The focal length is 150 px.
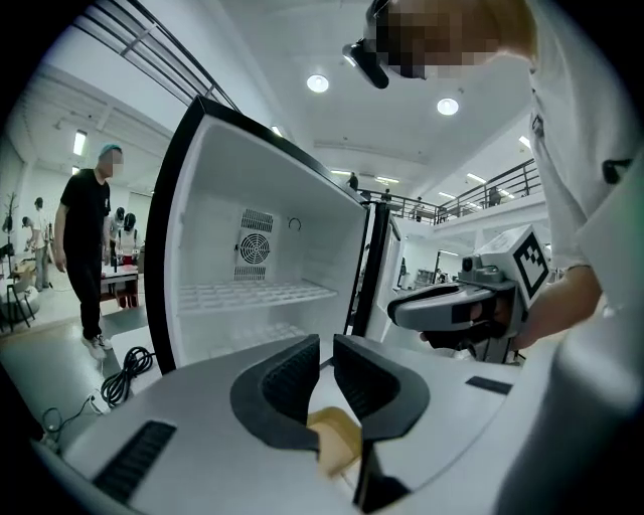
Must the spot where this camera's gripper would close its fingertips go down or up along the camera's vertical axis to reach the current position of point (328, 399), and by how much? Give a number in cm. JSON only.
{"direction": "down", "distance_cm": 27.6}

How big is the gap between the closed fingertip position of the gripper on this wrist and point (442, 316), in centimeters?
10.3

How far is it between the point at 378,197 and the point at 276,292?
5791 mm

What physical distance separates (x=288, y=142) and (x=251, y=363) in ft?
0.82

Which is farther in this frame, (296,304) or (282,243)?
(296,304)

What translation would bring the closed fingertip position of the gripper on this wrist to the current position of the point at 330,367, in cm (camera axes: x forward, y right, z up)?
(28.1, 1.1, -26.3)

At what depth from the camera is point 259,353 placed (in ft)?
0.24

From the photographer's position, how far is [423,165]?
4.44 meters

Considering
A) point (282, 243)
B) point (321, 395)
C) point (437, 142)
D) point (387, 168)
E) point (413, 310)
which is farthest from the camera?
point (387, 168)

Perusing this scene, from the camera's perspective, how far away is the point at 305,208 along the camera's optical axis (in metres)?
0.43

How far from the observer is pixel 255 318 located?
41.2 cm

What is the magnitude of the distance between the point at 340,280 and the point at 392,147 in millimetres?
5840

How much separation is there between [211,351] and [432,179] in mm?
7136

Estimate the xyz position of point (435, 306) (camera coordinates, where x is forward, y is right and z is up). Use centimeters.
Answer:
(12.0, 10.3, -4.3)

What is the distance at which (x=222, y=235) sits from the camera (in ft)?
1.04

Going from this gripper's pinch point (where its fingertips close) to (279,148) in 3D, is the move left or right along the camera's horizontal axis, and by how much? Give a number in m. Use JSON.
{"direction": "left", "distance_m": 0.069}

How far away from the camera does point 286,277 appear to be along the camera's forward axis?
1.570 ft

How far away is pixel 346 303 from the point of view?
0.40 m

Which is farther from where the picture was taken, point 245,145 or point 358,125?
point 358,125

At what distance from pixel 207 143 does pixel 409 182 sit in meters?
7.12

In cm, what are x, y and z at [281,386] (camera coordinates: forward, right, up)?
(6.3, -2.2, -6.5)

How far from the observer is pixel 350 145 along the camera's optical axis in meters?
4.62

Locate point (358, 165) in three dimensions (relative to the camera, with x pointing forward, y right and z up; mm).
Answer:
(5419, 1375, 3777)

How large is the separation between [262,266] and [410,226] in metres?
5.68

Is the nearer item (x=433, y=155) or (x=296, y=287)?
(x=296, y=287)

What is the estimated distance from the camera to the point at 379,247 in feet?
1.23

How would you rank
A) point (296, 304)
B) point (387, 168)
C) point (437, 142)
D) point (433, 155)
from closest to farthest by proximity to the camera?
point (296, 304)
point (437, 142)
point (433, 155)
point (387, 168)
